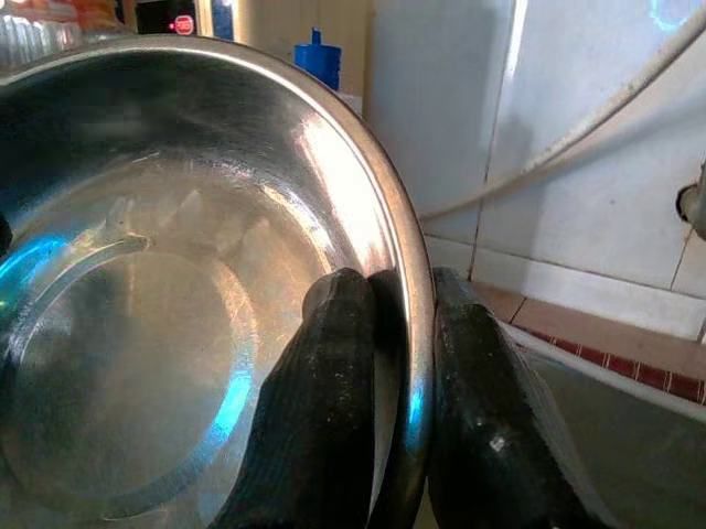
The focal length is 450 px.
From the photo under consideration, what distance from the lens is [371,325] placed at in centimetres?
7.3

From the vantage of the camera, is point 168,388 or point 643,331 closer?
point 168,388

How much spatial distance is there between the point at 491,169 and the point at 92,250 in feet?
1.120

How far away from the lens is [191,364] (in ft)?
0.394

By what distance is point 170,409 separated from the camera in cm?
11.7

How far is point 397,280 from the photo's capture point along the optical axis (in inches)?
3.20

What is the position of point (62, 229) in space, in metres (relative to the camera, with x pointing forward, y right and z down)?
(0.142, -0.095, -0.009)

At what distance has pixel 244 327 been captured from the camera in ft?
0.398

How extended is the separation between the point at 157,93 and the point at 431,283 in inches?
3.89

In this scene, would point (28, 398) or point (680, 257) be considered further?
point (680, 257)

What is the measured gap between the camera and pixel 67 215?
143 mm

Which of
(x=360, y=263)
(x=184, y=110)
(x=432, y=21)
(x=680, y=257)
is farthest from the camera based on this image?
(x=432, y=21)

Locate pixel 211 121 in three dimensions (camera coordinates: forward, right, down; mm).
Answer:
(127, -42, -40)

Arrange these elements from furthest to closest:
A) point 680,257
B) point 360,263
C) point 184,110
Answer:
1. point 680,257
2. point 184,110
3. point 360,263

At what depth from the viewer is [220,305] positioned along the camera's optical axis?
12.6 centimetres

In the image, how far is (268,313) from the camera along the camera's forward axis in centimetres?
12.0

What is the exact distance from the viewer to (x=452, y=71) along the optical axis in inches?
15.52

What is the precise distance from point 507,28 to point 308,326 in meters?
0.379

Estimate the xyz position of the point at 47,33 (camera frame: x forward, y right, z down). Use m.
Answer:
(0.283, -0.198, -0.145)

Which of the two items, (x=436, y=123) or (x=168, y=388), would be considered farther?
(x=436, y=123)

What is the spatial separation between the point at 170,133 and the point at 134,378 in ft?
0.239

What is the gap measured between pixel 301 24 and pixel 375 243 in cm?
25.4
